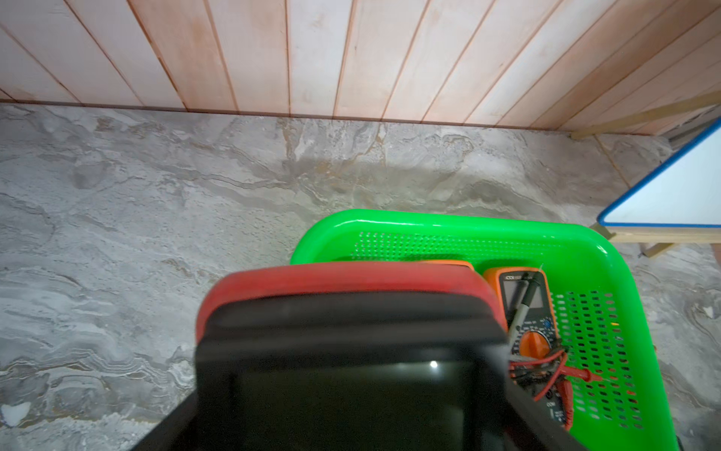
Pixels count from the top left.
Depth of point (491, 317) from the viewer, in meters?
0.070 meters
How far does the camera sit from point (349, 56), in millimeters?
291 millimeters
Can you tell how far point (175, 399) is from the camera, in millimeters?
251 millimeters
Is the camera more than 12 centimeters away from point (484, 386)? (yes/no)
no
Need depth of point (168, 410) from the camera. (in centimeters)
24.8 centimeters
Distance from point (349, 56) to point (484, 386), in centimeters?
32.1 centimeters
